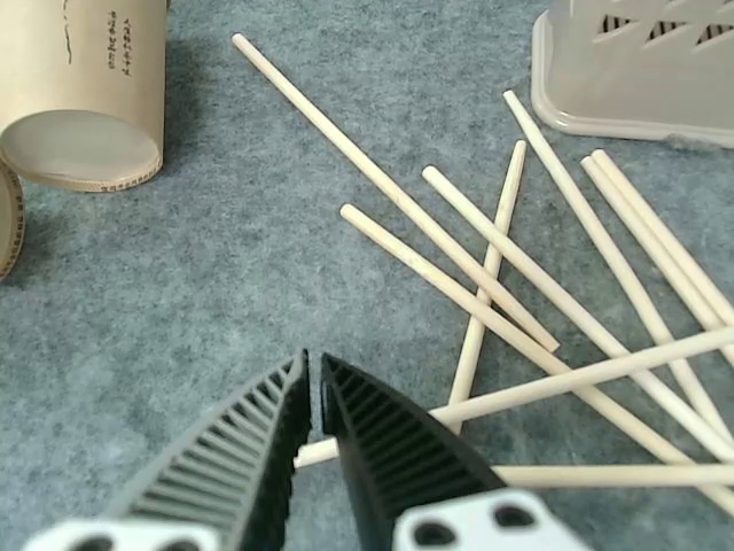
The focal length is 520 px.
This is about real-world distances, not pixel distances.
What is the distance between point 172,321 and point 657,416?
0.173 meters

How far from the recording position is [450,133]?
0.729 ft

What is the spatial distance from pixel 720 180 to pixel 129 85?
0.228 metres

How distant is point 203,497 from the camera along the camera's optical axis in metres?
0.082

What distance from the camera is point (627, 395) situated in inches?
6.89

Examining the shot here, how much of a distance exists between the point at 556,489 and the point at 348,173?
13.9 centimetres

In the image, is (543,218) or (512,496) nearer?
(512,496)

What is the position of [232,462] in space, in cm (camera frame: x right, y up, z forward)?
(-2.3, -3.2, 9.0)

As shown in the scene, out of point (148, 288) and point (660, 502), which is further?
point (148, 288)

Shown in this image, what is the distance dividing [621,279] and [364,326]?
9.6 cm

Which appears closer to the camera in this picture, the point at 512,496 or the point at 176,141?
the point at 512,496

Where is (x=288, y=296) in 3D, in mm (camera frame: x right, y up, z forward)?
(-29, -8, 196)

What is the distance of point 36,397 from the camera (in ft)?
0.606

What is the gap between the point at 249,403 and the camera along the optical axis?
107 millimetres

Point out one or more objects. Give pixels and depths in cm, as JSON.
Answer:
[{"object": "carpet", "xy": [173, 299], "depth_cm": 19.7}]

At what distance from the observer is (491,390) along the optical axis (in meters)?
0.179

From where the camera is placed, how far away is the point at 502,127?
22.3 centimetres

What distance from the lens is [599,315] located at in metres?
0.188
